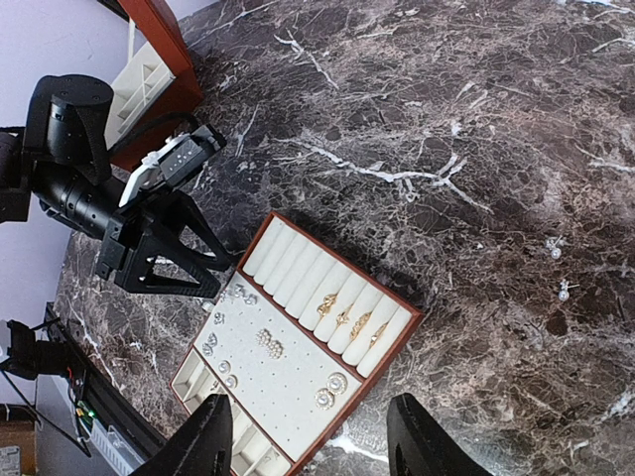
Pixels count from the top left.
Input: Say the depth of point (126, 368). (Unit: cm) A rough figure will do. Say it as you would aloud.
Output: thirty-nine centimetres
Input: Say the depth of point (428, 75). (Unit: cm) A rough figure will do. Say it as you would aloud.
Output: twenty-seven centimetres
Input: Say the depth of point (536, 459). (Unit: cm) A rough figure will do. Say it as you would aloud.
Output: sixteen centimetres
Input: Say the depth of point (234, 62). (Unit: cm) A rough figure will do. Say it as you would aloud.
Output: forty-four centimetres
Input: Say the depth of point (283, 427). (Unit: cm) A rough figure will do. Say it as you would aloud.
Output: twenty-four centimetres
